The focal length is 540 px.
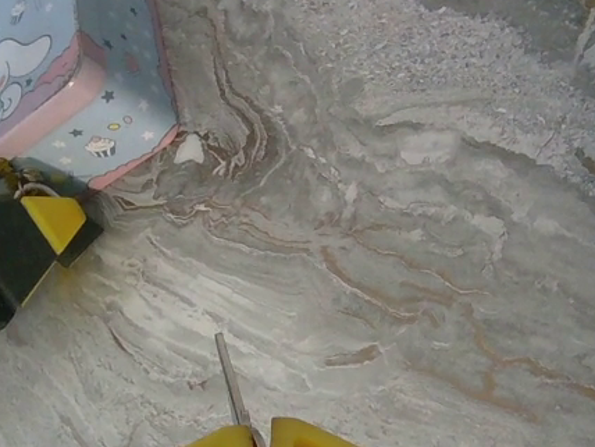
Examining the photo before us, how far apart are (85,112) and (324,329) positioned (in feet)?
0.52

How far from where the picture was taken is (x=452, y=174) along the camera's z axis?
0.22m

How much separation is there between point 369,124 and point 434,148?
3.3 cm

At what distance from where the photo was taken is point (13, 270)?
260 millimetres

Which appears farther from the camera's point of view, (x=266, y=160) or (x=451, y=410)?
(x=266, y=160)

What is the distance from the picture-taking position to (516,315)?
7.79 inches

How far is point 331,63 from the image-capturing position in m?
0.27

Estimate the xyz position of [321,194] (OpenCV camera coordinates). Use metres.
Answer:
(0.011, -0.013, 0.252)

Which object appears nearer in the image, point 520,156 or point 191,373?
point 520,156

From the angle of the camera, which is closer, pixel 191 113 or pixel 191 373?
pixel 191 373

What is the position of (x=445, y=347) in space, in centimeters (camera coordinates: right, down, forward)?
(5.5, 4.7, 20.6)

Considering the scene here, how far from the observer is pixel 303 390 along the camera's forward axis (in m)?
0.23

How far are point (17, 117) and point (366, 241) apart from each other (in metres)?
0.18

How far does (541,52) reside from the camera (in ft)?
0.72

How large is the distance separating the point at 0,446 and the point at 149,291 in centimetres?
14.5

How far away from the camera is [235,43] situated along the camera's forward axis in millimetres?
307

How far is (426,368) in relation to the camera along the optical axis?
0.680ft

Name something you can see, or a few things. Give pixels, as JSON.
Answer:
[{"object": "key", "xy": [231, 393]}]
